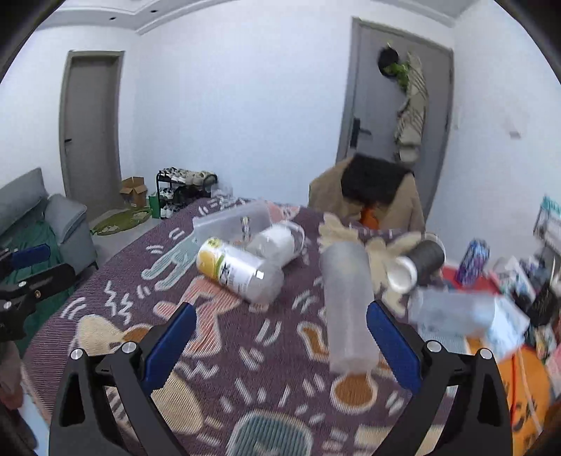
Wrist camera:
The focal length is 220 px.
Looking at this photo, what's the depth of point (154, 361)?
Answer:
That's 63 millimetres.
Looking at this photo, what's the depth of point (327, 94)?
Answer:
That's 1353 millimetres.
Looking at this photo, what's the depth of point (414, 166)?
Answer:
That's 1402 millimetres.
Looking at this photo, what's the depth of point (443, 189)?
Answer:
That's 1296 millimetres.
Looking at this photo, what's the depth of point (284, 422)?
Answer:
That's 162 millimetres.
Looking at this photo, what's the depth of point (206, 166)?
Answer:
That's 1891 millimetres.
